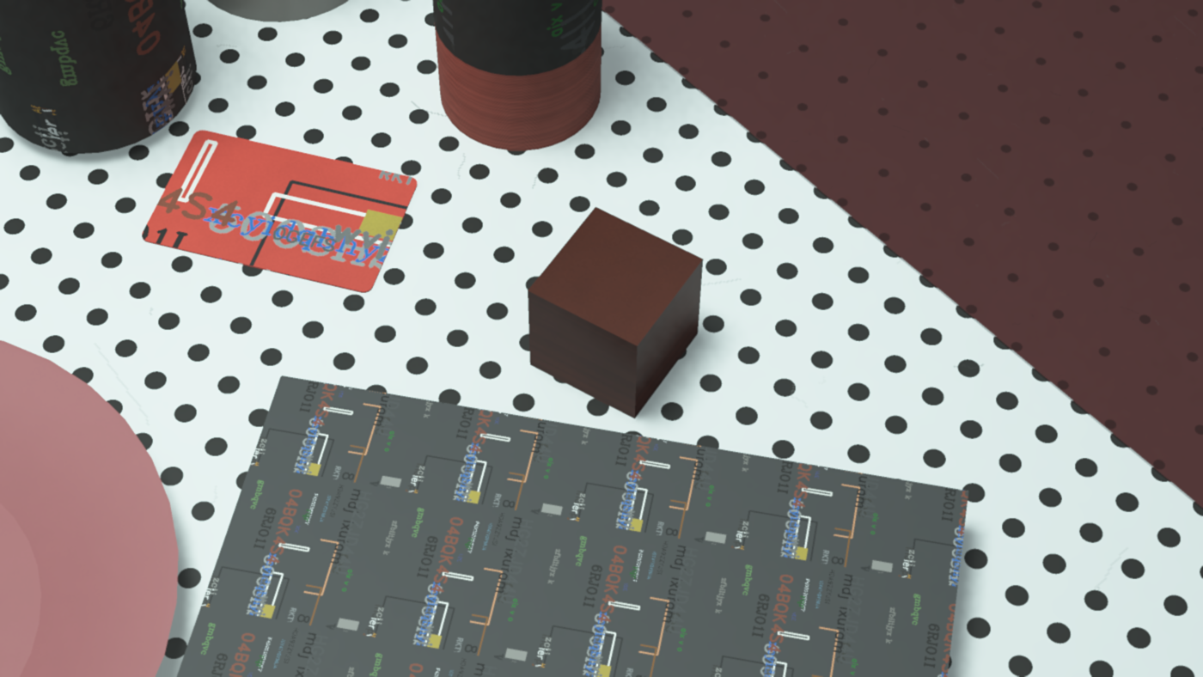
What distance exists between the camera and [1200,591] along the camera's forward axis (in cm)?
69.2

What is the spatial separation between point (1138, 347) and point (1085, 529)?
3.964 ft

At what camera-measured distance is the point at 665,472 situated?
0.69 metres

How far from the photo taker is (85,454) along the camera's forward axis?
2.307 feet

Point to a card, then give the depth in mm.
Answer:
[281,210], 780 mm

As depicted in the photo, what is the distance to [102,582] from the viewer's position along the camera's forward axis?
2.226 ft

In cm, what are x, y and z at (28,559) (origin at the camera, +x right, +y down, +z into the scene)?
(-18.1, 7.0, 69.2)

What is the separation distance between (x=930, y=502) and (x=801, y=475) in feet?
0.13

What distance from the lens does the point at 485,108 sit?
783 mm

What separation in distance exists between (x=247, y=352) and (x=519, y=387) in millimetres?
94

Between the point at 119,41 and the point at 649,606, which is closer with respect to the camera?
the point at 649,606

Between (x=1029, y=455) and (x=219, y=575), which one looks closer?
(x=219, y=575)

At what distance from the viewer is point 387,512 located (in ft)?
2.23

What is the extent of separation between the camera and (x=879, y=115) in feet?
6.65

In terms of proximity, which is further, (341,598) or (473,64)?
(473,64)

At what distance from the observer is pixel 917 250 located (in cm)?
193.4

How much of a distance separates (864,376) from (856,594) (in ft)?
0.33

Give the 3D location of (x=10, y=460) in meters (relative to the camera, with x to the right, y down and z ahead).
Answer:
(-0.191, 0.039, 0.708)
